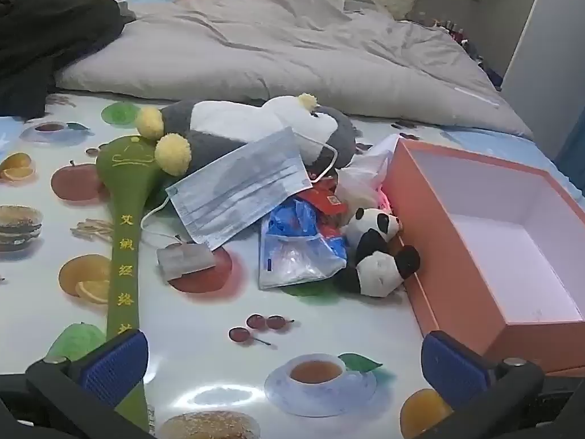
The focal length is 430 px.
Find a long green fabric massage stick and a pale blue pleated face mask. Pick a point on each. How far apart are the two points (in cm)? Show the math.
Long green fabric massage stick: pixel (130, 171), depth: about 52.4 cm
Pale blue pleated face mask: pixel (215, 202), depth: about 51.5 cm
Offset across the image: about 12.4 cm
Depth offset = 52.4 - 51.5 = 0.9 cm
Total distance = sqrt(offset across the image^2 + depth offset^2) = sqrt(12.4^2 + 0.9^2) = 12.4 cm
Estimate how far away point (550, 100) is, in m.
2.018
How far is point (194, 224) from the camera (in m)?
0.509
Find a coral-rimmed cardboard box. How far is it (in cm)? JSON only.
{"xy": [519, 274], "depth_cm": 59.2}
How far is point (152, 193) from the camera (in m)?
0.567
